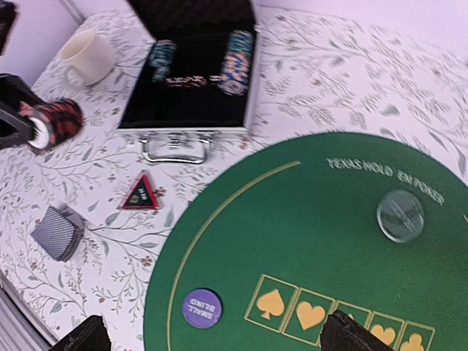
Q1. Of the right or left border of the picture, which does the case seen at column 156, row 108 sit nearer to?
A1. left

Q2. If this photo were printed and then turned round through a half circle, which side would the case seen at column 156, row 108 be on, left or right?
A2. right

